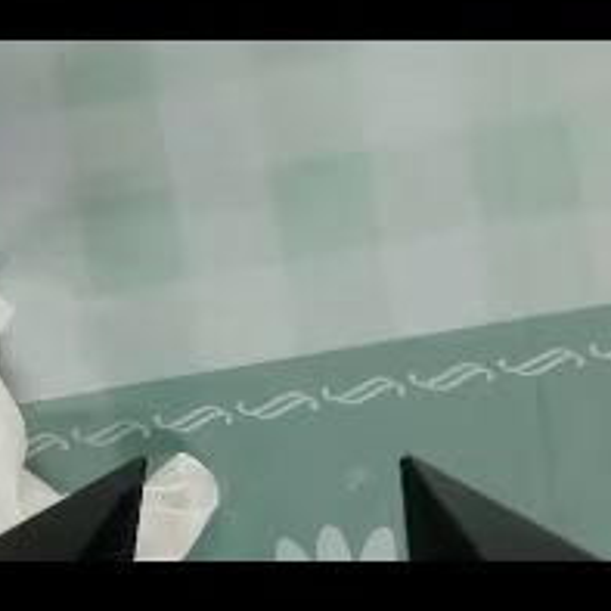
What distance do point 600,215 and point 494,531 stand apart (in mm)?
182

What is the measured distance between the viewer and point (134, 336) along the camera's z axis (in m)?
0.29

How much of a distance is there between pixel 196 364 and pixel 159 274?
40 mm

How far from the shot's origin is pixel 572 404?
0.29 meters

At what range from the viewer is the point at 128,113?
0.29 metres

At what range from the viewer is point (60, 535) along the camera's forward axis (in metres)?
0.14

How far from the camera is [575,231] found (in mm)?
288

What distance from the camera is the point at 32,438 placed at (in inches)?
11.50

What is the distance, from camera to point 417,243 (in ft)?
0.95

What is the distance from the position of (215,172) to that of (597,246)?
15.4 centimetres

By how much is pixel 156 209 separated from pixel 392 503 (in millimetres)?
154

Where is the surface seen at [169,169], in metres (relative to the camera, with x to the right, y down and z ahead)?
(-0.056, -0.056, 0.294)

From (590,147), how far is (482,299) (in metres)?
0.07

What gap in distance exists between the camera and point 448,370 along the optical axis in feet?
0.94

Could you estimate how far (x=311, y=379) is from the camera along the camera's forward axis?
0.948ft

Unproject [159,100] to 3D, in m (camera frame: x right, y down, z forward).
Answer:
(-0.060, -0.084, 0.295)

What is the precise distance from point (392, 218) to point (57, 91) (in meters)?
0.15

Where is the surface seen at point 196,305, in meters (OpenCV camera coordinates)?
(-0.045, 0.000, 0.291)
